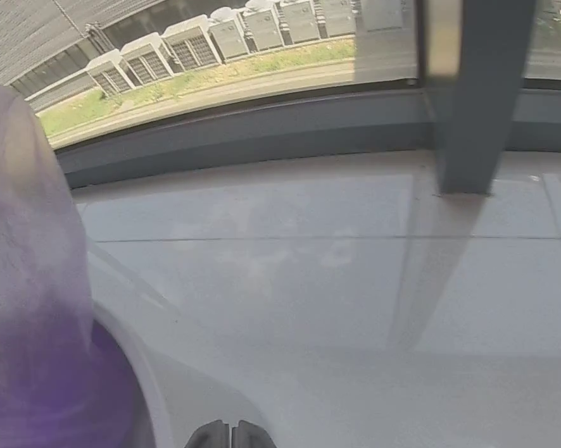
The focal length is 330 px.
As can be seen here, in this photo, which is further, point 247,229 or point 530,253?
point 247,229

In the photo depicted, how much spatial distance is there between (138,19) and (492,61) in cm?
44.7

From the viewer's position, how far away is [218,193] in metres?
0.516

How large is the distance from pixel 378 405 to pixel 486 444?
119mm

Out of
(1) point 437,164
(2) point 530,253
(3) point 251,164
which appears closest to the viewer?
(2) point 530,253

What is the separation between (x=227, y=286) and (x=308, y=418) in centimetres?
19.3

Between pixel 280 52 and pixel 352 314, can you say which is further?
pixel 280 52

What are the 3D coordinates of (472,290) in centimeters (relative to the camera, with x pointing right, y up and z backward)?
(21.8, -7.0, -34.4)

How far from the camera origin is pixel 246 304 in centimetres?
40.4

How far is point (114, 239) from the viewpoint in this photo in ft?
1.740

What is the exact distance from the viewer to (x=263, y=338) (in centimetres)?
37.7

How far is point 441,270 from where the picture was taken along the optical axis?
367 mm

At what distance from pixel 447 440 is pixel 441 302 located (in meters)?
0.145

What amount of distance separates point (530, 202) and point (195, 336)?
1.522 feet

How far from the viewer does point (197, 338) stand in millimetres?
392

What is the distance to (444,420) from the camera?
28.3 cm

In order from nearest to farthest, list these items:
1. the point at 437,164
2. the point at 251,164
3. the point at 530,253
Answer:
1. the point at 530,253
2. the point at 437,164
3. the point at 251,164

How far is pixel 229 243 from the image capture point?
45.9 centimetres

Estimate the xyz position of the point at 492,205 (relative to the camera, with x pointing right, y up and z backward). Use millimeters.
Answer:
(270, 28, -389)

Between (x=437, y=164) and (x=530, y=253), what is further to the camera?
(x=437, y=164)

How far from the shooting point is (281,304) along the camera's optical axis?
0.395 metres

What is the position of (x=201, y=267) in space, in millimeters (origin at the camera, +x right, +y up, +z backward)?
(-111, -61, -448)

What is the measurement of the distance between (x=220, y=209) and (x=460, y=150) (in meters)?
0.333
